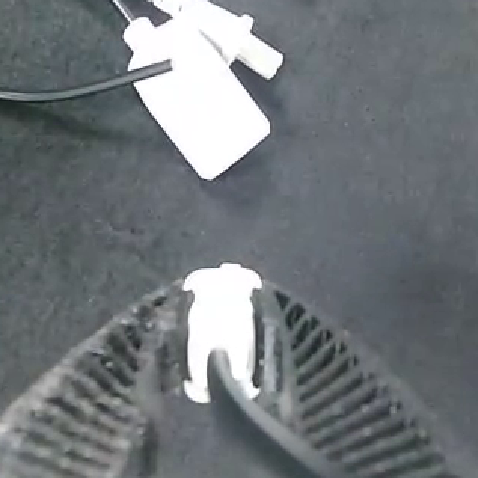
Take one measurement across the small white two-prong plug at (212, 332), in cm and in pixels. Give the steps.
Actual size ~ 1.2 cm
Edges: (189, 333), (256, 332)
Size in pixels = sqrt((256 - 189)**2 + (333 - 332)**2) = 67 px
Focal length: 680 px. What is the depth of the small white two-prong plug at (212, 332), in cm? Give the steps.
Depth = focal length * actual size / size in pixels = 680 * 1.2 / 67 = 12.2 cm
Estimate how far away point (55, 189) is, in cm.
23.2
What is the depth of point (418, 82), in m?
0.263
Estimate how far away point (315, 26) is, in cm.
25.4
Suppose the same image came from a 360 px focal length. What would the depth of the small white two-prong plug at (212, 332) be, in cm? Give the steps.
Depth = focal length * actual size / size in pixels = 360 * 1.2 / 67 = 6.4 cm
